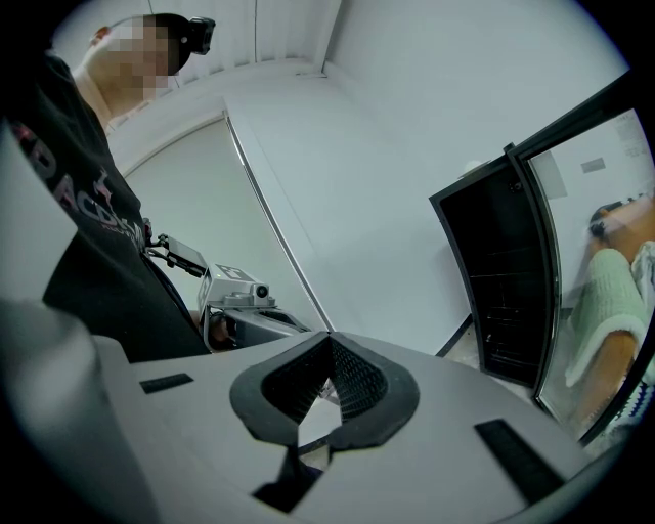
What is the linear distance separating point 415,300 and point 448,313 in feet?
1.16

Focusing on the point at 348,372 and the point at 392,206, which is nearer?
the point at 348,372

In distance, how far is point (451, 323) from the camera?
91.0 centimetres

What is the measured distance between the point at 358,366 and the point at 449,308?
123.4 centimetres

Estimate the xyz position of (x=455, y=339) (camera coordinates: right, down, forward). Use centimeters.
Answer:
(96.0, 60.5, 89.5)

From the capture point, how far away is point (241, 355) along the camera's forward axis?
0.07 metres

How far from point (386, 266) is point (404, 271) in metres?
0.13

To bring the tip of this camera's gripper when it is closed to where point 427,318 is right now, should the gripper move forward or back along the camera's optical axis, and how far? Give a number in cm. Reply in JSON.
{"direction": "forward", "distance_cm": 77.1}

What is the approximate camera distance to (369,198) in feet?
2.87

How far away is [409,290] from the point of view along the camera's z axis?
34.27 inches

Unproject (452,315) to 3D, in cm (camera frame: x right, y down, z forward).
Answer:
(90.8, 41.4, 91.6)

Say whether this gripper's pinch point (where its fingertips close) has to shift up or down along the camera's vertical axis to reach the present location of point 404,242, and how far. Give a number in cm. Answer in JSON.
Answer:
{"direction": "up", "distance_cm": 15.9}

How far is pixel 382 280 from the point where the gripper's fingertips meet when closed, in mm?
800

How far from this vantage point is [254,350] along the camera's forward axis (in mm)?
75

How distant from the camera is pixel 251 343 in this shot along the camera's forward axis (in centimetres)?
14.8

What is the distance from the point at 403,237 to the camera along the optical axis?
2.925 feet

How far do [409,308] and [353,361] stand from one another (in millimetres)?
952

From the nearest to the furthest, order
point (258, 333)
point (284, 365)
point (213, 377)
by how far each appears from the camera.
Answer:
point (213, 377) < point (284, 365) < point (258, 333)

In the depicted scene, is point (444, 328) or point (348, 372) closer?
point (348, 372)

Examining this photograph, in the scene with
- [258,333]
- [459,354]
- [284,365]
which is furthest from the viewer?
[459,354]

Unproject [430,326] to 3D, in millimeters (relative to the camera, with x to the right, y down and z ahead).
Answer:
(678, 453, 876)

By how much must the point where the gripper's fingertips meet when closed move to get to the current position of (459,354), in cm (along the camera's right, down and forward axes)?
(96.0, 64.6, 71.6)

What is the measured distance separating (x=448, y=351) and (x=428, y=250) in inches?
30.99

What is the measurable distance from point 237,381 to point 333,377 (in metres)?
0.07

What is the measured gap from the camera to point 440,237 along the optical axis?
942mm

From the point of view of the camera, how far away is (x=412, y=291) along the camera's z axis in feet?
2.87

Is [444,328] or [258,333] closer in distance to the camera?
[258,333]
